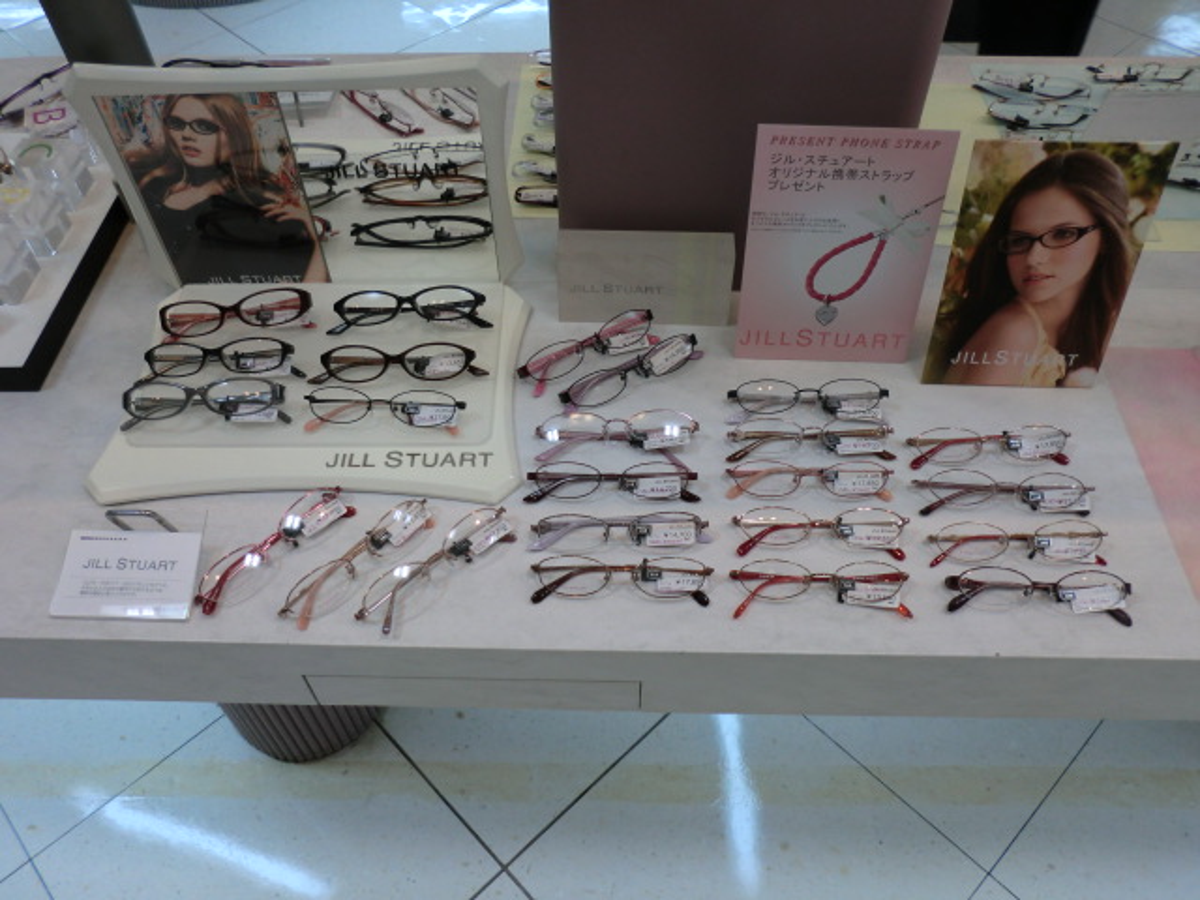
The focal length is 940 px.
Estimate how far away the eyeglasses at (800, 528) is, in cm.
70.7
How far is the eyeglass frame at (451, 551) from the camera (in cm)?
68.8
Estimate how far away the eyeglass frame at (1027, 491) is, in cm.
72.4
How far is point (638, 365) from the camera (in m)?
0.777
